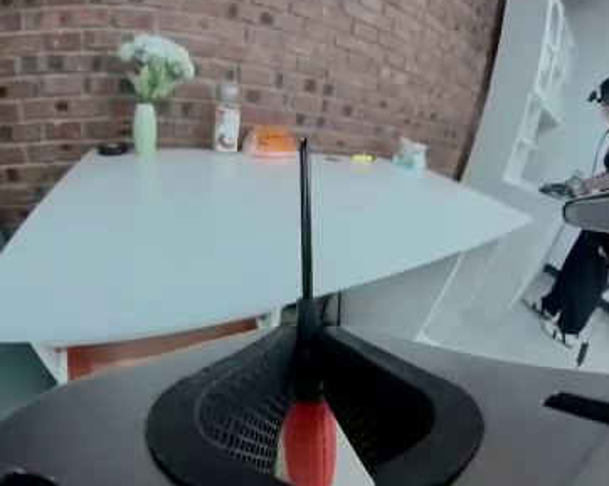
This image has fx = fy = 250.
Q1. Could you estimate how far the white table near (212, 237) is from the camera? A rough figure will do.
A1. 322 mm

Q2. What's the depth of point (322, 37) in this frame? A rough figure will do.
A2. 652 mm

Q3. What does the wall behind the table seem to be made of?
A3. The wall seems to be made of brick.

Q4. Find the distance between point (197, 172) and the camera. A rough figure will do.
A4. 511 mm

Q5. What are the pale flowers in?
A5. The pale flowers are in a light green vase.

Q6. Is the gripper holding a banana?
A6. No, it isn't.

